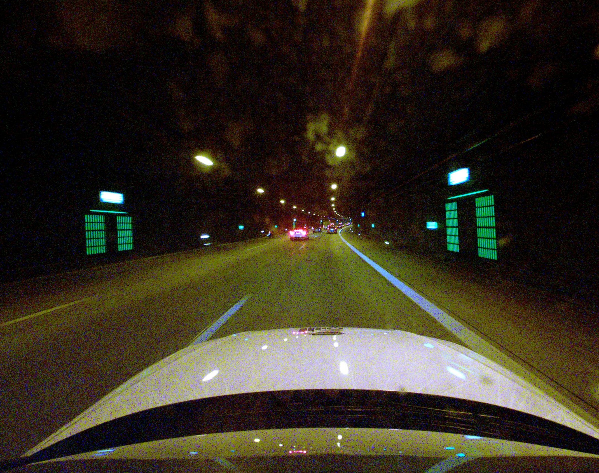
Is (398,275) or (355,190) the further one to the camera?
(355,190)

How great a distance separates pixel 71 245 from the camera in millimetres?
11966

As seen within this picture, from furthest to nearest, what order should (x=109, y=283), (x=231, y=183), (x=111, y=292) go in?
(x=231, y=183), (x=109, y=283), (x=111, y=292)

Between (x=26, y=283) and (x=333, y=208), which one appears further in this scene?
(x=333, y=208)

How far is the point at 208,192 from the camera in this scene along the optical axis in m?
24.0

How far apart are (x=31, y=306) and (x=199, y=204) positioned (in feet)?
60.6

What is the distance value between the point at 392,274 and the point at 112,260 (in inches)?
472

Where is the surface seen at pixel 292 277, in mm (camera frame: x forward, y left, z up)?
(8164, 171, -1187)

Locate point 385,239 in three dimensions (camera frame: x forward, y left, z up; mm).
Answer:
(25107, -8196, -240)

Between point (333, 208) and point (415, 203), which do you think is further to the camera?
point (333, 208)

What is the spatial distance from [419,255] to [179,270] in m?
10.5

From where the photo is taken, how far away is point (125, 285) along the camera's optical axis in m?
7.54

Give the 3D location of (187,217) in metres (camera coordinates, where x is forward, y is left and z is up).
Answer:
(21.43, 8.50, 1.45)

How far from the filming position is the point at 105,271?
1011 cm

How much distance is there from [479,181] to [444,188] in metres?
2.86

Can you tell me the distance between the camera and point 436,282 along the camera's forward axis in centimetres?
698

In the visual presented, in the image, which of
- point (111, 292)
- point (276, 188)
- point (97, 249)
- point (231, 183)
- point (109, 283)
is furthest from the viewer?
point (276, 188)

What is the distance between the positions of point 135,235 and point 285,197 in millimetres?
18318

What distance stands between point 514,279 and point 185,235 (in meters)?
20.1

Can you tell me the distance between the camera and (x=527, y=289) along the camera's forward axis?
5931 millimetres

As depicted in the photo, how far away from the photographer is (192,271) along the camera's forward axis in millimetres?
9795

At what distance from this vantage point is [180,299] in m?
6.01

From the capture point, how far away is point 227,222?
29666 millimetres
